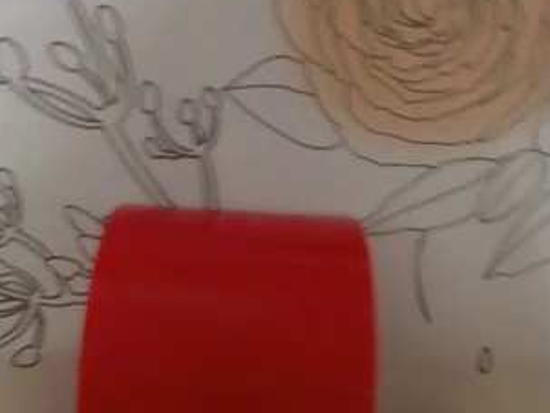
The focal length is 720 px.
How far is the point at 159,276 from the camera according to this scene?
0.08 m

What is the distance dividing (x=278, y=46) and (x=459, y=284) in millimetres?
38

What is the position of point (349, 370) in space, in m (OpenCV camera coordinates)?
(0.007, 0.016, 0.073)

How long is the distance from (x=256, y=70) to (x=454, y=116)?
26 millimetres

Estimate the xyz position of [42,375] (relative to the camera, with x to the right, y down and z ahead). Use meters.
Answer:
(-0.031, 0.023, 0.094)

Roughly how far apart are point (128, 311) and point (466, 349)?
46 mm

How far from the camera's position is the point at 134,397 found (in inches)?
2.84

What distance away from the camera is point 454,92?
0.300 ft

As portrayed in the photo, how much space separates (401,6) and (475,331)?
0.04 metres

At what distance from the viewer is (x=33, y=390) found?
0.09 metres

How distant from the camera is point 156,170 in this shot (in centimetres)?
9.1

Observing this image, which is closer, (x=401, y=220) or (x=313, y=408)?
(x=313, y=408)

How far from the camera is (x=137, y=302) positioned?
7.4 centimetres

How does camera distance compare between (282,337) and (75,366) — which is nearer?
(282,337)

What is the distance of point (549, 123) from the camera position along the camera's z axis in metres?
0.09

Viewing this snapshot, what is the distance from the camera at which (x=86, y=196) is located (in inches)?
3.59
